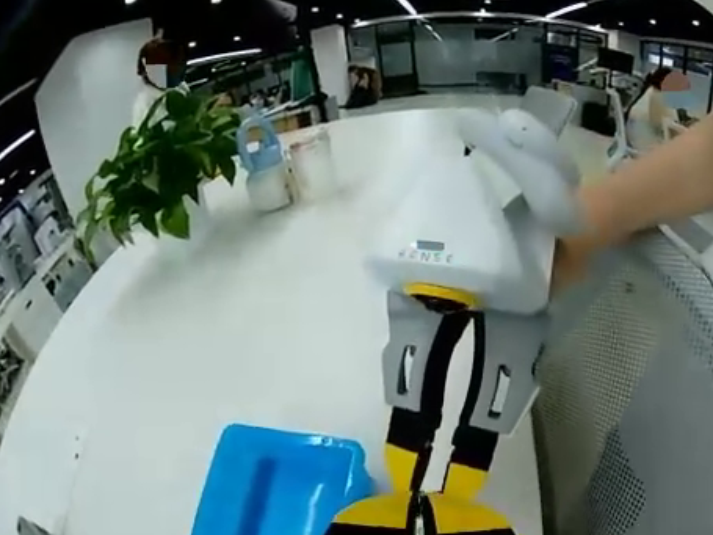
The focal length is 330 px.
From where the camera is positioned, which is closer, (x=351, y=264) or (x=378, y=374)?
(x=378, y=374)

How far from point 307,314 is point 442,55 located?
198.70 inches

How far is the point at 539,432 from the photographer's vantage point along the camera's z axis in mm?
226

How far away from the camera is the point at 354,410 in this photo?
0.275 m

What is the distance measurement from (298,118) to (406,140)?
142.3 centimetres

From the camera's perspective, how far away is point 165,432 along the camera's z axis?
30.1 centimetres

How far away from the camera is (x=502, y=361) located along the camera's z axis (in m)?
0.137

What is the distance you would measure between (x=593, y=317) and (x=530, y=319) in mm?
140

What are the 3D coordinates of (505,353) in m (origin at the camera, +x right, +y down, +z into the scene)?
(0.068, 0.039, 0.137)

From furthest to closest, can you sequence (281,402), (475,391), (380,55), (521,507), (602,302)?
(380,55)
(281,402)
(602,302)
(521,507)
(475,391)

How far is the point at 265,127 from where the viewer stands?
0.617 metres

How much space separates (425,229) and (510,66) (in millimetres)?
5088

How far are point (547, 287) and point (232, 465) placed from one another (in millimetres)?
251

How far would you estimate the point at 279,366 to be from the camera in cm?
33.9

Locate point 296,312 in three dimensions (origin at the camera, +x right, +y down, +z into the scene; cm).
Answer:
(-7.5, 5.4, 40.4)

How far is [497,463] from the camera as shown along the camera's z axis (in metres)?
0.200

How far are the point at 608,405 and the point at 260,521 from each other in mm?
293

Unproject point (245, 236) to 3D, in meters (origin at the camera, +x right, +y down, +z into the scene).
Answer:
(-0.222, -0.068, 0.634)

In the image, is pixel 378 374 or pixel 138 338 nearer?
pixel 378 374

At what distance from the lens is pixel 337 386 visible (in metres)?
0.300

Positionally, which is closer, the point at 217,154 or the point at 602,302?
the point at 602,302

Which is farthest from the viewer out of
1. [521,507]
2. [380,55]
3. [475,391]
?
[380,55]

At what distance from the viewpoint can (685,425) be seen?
10.8cm
